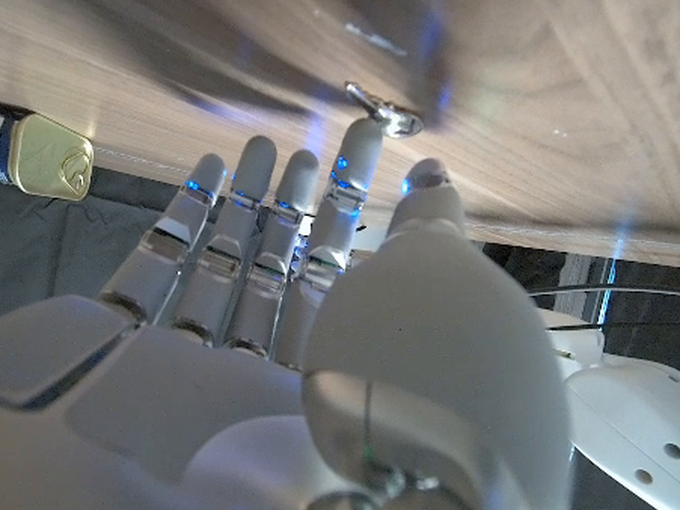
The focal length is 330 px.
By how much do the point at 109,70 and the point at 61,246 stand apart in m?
0.619

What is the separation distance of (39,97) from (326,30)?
212 mm

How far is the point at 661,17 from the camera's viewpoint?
0.072 metres

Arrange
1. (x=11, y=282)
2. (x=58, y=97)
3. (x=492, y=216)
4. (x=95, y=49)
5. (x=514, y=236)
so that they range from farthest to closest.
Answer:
1. (x=11, y=282)
2. (x=514, y=236)
3. (x=492, y=216)
4. (x=58, y=97)
5. (x=95, y=49)

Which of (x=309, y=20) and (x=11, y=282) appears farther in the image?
(x=11, y=282)

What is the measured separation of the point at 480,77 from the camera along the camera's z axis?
10.1 cm

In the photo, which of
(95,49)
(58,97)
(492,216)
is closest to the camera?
(95,49)

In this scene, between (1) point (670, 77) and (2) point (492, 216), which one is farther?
(2) point (492, 216)

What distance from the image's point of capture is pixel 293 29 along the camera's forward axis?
0.296 feet

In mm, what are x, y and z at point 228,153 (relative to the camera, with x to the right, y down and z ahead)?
(-89, -74, 259)

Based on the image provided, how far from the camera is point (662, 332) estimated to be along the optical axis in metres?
1.331

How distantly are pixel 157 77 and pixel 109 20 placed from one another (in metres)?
0.037

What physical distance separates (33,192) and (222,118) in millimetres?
194

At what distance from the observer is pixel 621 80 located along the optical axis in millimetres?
93

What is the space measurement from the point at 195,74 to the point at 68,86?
0.311ft

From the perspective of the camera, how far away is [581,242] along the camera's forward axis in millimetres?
411

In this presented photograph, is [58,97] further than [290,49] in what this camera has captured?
Yes

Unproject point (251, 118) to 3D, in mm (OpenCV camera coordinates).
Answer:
(-45, -63, 166)

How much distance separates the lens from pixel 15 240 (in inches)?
20.75

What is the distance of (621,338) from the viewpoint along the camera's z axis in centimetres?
139.9

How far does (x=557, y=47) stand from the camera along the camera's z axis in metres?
0.084

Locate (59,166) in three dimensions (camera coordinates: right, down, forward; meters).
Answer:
(-0.246, -0.071, 0.270)

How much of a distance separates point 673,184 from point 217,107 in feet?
0.685
